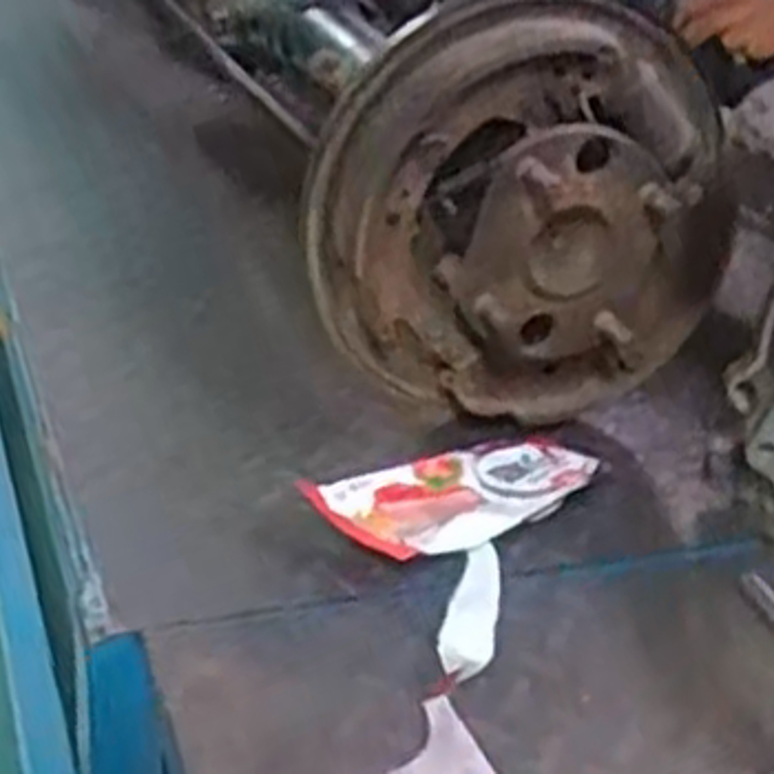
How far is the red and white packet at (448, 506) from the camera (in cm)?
80.6
